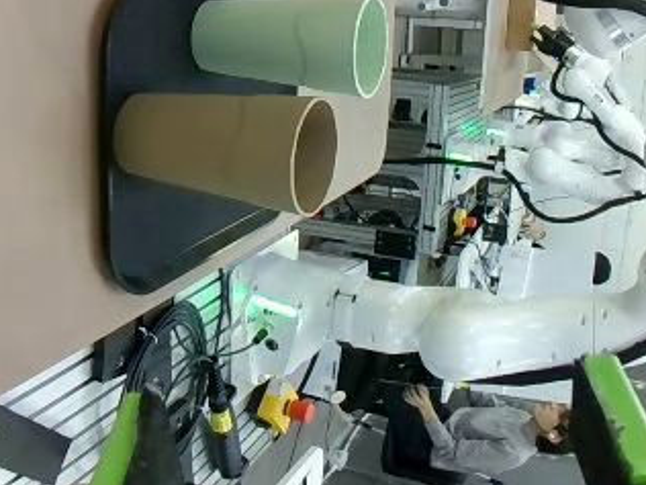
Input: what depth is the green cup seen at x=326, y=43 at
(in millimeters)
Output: ~581mm
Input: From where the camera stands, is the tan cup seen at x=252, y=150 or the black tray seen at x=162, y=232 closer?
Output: the tan cup
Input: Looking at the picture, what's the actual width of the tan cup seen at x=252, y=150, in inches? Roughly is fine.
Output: ~3in
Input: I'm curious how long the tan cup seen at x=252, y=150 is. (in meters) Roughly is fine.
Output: ~0.17m
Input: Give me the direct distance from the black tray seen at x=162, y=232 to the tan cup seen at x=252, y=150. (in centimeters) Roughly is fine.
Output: ~18cm
